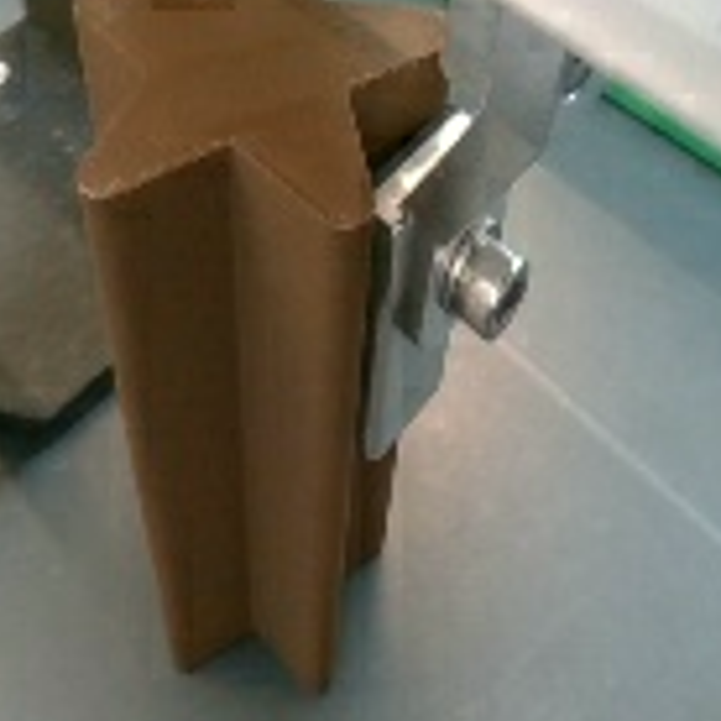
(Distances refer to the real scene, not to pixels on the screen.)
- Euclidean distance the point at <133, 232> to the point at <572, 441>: 13.7 cm
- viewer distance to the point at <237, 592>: 15.8 cm
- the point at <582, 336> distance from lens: 22.6 cm
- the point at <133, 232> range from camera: 10.1 cm
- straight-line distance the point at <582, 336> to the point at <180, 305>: 14.2 cm
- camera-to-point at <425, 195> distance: 11.2 cm
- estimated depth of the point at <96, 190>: 9.8 cm
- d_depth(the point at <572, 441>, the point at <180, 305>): 9.8 cm
